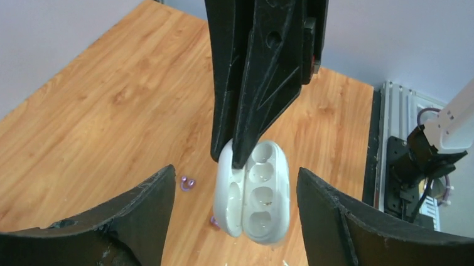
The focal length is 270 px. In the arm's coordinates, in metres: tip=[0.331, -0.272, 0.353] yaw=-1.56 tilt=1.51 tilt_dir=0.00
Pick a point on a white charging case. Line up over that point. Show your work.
White charging case: pixel (258, 197)
Where the gripper would land: (233, 181)
Offset right in the image ≈ 0.016 m
Offset up in the image ≈ -0.006 m
Image right, in the arm's axes = (cos(yaw), sin(yaw)) = (cos(-1.56), sin(-1.56)) = (0.011, -1.000)
Image up, in the arm's axes = (-sin(yaw), cos(yaw)) = (1.000, 0.011)
Move = offset right · image right + offset up · image up = 0.016 · (0.011, -1.000) + (-0.006) · (1.000, 0.011) = (-0.006, -0.016) m
New position = tip + move = (0.331, -0.272) + (-0.006, -0.016) = (0.325, -0.288) m
Length of the move = √((-0.006)² + (-0.016)²) = 0.017 m
Lined up before the move (within 0.02 m)? 0.017 < 0.02, so yes
